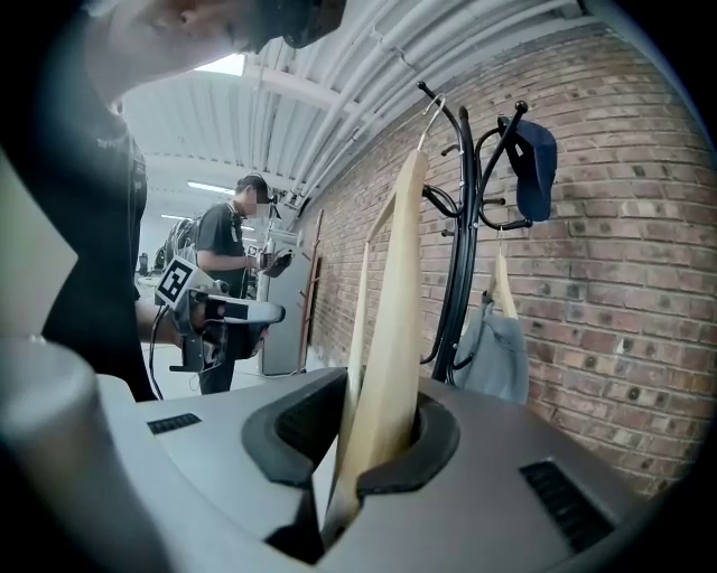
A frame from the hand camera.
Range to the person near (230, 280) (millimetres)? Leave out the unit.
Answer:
857
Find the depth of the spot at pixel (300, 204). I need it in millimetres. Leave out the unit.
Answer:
2924
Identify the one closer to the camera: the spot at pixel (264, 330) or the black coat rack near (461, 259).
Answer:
spot at pixel (264, 330)
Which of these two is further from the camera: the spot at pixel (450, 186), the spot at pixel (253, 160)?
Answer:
spot at pixel (253, 160)
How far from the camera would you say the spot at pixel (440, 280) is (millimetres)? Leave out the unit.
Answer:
658
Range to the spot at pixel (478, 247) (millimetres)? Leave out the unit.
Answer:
531
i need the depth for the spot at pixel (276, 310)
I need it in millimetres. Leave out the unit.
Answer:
211
